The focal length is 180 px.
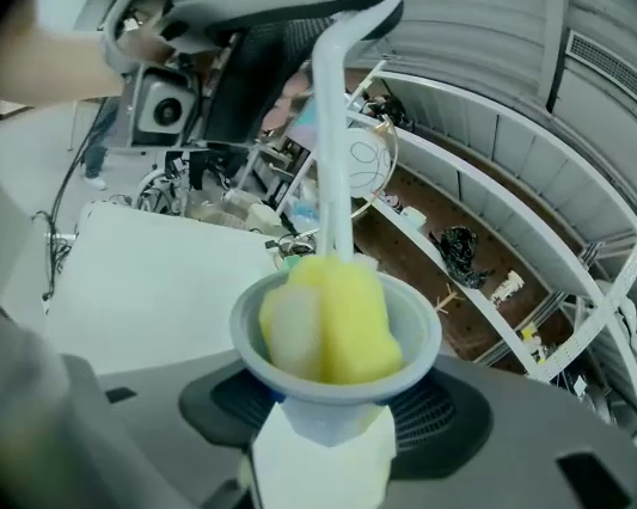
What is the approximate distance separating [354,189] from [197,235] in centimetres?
35.6

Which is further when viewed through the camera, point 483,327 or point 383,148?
point 483,327

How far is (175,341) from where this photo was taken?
0.204m

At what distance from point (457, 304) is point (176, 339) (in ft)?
5.301

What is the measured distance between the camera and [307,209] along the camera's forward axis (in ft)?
4.677

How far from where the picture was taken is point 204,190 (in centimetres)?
188.1

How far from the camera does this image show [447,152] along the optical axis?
28.58 inches

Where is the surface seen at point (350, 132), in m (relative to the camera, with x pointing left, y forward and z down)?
(-0.055, 0.290, -0.224)

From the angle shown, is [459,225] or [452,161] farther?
[459,225]

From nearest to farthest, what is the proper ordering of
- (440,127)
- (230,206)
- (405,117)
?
(405,117) < (440,127) < (230,206)

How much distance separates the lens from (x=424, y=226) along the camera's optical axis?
1382mm

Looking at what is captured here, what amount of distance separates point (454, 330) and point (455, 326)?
31 mm

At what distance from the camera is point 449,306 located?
1183mm

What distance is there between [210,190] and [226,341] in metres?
2.235

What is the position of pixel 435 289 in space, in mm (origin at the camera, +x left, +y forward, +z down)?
(-959, 1288, 288)

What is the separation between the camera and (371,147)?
0.922 feet

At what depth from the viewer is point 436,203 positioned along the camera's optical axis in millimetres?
1320
